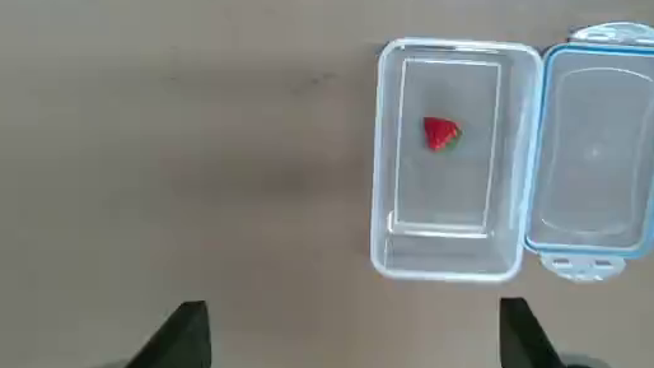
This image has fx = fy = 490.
With respect to the fingers, the strawberry at [442, 134] is located on the right.
The up/down offset of the strawberry at [442, 134] from the tool axis, in the gripper's own frame, is 0.014m up.
